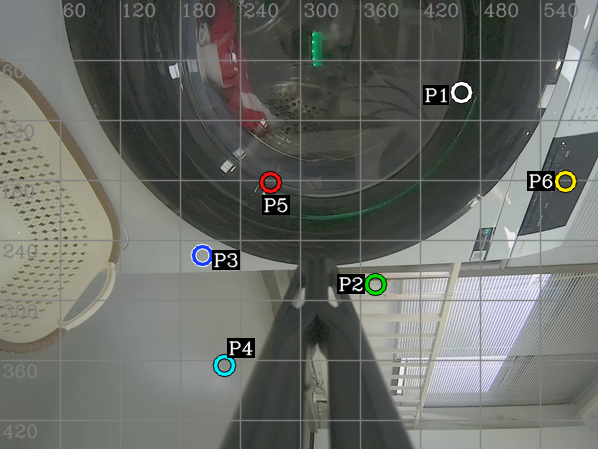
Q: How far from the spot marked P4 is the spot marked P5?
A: 0.912 meters or so.
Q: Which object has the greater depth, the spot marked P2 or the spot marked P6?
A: The spot marked P2 is the more distant one.
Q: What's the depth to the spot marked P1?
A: The depth is 0.308 meters.
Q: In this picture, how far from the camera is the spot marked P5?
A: It's about 0.408 meters away.
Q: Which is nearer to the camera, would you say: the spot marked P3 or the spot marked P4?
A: Looks like the spot marked P3.
